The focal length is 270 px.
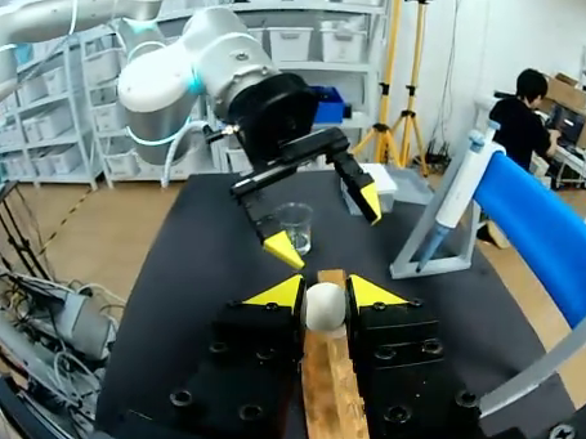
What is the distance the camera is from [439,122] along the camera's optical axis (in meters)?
2.296

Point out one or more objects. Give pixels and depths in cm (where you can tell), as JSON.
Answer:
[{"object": "pipette", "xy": [444, 207], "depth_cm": 30.1}, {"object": "small pale round stopper", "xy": [325, 310]}, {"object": "small glass beaker", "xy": [294, 224]}]

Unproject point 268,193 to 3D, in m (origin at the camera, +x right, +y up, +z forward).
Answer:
(-0.062, 0.064, 0.683)

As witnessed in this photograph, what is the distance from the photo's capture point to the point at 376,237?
54.0 cm

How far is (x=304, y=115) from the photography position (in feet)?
0.770

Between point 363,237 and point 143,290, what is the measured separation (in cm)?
44.3

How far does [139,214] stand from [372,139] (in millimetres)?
1975

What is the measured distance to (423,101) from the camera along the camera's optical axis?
7.095 ft

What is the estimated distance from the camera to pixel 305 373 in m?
0.314

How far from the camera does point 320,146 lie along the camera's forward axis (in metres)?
0.273

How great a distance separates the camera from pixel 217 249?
527 millimetres

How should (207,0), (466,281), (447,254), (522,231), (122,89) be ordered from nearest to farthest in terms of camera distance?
(522,231)
(122,89)
(466,281)
(447,254)
(207,0)

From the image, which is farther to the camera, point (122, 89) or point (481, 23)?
point (481, 23)

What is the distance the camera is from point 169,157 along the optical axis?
1.137 feet

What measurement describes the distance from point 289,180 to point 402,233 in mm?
333

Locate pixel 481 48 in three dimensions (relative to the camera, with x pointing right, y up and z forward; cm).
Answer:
(181.4, 163.1, 178.0)

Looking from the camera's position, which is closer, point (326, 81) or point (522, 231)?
point (522, 231)

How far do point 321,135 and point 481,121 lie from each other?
8.447ft
